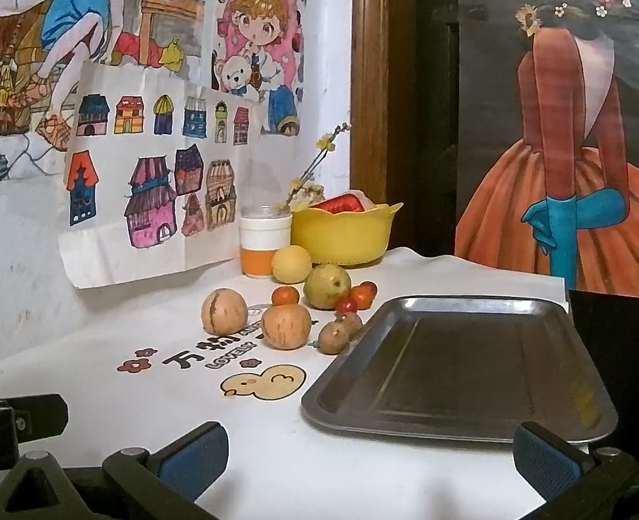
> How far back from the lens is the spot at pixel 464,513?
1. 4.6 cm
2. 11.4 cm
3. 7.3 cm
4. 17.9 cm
4
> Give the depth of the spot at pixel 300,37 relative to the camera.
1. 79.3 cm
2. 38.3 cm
1
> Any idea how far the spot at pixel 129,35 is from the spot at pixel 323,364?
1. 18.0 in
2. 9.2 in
1
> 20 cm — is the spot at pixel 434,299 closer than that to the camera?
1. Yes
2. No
2
